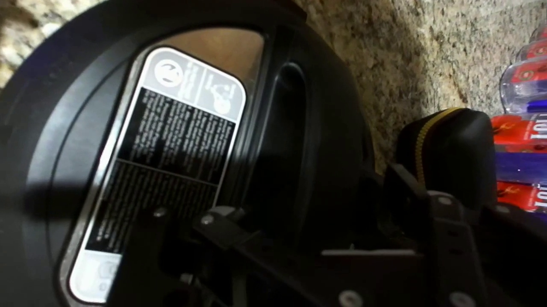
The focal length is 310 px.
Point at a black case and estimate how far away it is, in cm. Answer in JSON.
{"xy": [453, 158], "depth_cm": 26.2}
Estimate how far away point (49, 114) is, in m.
0.106
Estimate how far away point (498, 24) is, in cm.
41.4
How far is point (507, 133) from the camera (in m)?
0.308
